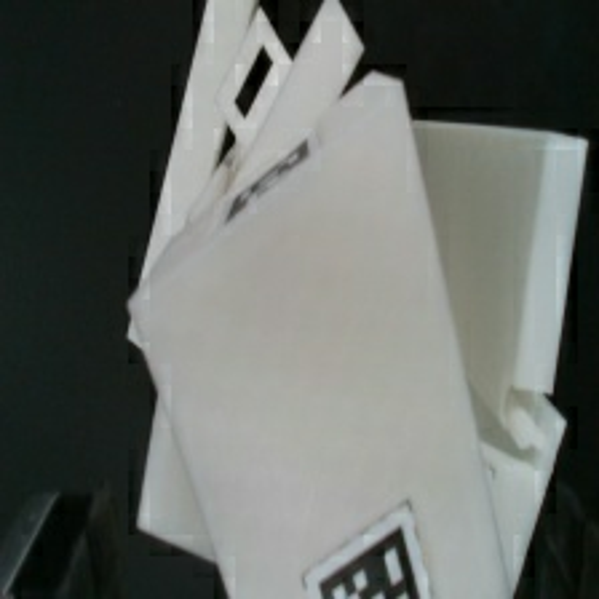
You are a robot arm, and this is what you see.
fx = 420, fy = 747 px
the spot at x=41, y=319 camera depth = 25.3 cm
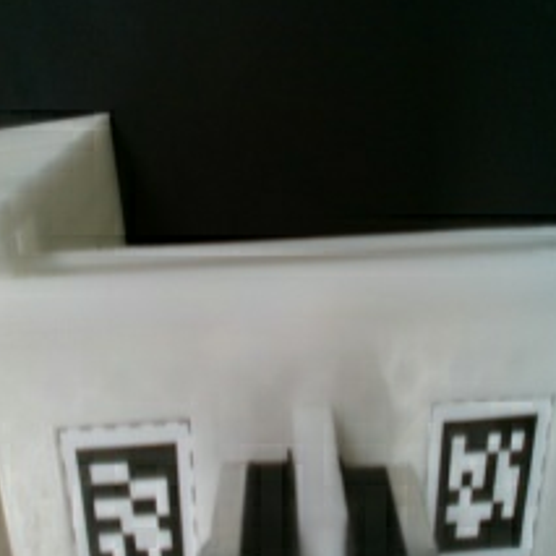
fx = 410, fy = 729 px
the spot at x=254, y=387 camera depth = 11.0 cm
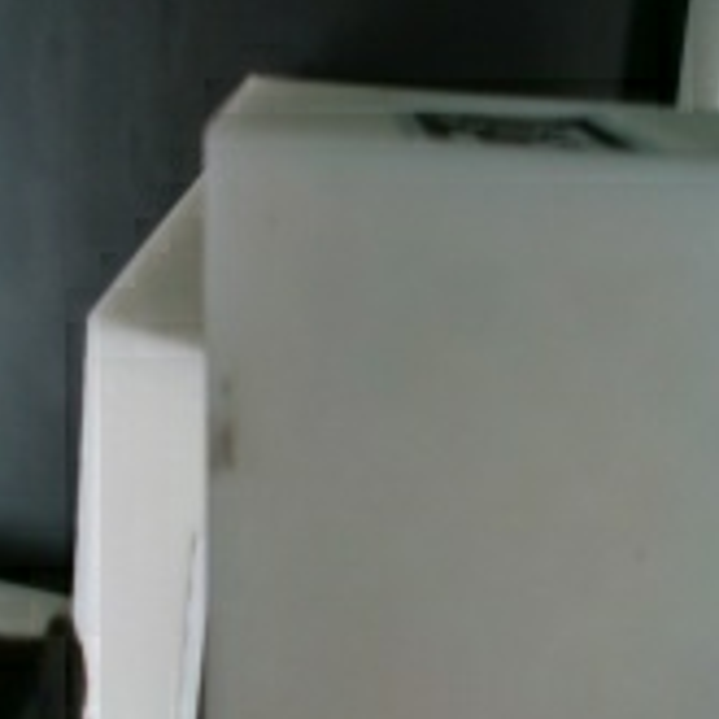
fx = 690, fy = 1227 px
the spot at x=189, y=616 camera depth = 11.0 cm
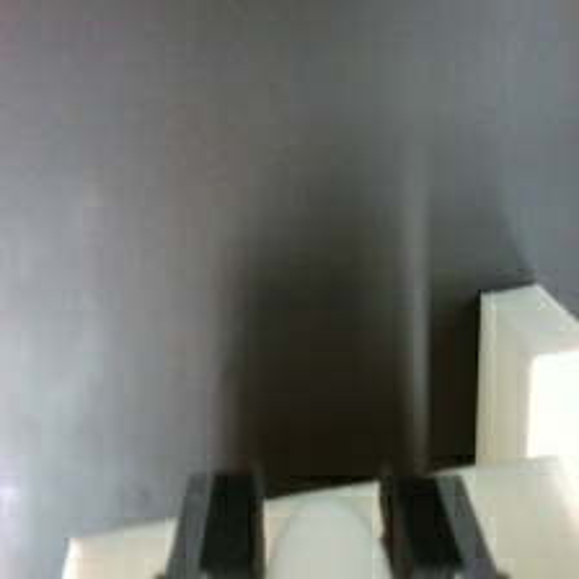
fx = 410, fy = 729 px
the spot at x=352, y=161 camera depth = 12.9 cm
